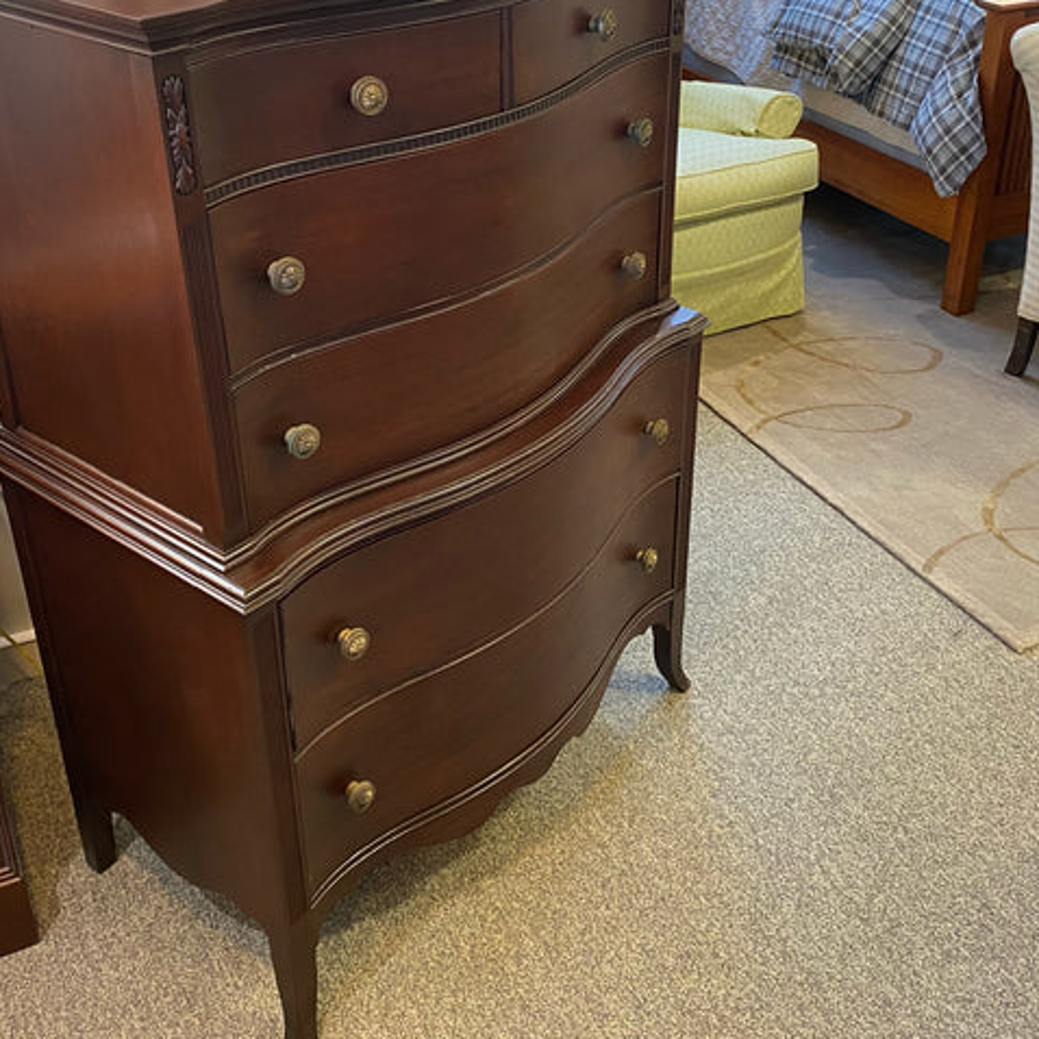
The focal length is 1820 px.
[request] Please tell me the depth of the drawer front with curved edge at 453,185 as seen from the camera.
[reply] 9.5 ft.
